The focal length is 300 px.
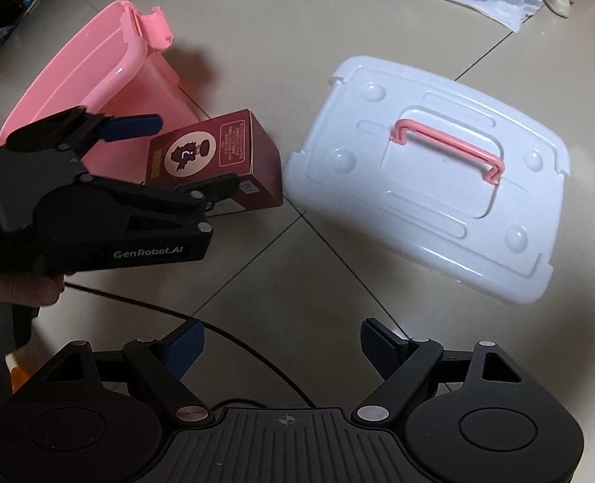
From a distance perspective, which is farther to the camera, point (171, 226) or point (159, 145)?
point (159, 145)

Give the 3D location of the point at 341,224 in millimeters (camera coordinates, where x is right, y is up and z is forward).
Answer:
(40, 16, 278)

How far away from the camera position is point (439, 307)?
0.824ft

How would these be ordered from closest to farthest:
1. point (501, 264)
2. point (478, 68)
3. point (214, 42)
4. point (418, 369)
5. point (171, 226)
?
point (418, 369) < point (171, 226) < point (501, 264) < point (478, 68) < point (214, 42)

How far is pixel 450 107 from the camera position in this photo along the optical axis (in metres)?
0.260

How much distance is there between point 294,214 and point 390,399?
0.248m

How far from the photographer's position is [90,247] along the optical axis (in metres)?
0.108

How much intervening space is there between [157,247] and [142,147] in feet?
0.737

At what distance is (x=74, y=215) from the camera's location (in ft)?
0.365

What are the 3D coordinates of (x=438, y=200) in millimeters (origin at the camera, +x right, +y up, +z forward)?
(125, 37, 252)

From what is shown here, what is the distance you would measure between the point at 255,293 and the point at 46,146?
0.735ft

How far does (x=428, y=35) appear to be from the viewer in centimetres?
30.1

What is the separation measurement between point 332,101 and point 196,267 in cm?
22.6

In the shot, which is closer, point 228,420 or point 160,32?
point 228,420

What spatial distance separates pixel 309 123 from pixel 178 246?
9.07 inches

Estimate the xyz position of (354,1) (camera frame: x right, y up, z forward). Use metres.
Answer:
(0.087, 0.347, 0.338)

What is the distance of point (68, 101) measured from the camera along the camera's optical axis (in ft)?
1.019

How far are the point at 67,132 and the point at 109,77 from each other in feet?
0.234

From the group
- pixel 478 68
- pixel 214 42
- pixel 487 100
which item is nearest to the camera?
pixel 487 100

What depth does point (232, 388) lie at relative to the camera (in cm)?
28.2

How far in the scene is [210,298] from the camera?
0.306 m

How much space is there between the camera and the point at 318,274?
283mm

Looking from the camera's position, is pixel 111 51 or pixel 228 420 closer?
pixel 228 420
